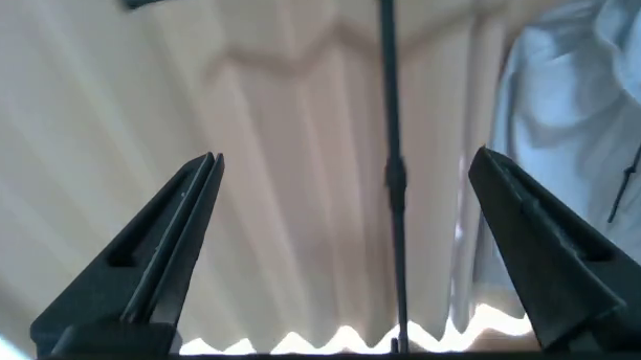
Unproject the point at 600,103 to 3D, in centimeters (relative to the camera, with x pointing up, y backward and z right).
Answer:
(10.8, -47.1, 39.3)

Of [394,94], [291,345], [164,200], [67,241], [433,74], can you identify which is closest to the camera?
[164,200]

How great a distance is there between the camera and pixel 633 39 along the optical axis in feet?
1.414

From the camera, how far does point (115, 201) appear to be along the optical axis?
29.41 inches

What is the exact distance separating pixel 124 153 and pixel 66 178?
0.168 m

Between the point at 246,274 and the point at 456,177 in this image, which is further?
the point at 246,274

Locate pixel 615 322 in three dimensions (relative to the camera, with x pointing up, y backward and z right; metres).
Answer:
(-0.036, -0.084, 0.074)

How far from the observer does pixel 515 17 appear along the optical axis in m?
0.536

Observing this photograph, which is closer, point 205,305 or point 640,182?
point 640,182

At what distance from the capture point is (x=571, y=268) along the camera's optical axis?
0.098 m

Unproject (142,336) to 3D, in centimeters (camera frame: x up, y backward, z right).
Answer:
(-3.7, -8.1, -4.2)

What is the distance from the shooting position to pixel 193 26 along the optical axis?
0.527 meters

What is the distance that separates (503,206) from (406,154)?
0.595 meters

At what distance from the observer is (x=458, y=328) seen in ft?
3.475

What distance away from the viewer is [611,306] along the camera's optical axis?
0.280 feet

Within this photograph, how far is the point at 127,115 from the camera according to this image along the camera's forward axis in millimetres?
601

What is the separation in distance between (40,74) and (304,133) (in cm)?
46.9

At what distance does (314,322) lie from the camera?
3.352ft

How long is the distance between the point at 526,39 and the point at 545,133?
158 millimetres

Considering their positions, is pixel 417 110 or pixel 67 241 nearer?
pixel 417 110

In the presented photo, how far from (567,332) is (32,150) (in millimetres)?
866

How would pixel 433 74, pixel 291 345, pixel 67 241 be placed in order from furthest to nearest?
pixel 291 345 > pixel 67 241 > pixel 433 74

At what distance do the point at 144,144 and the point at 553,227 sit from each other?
2.199 feet
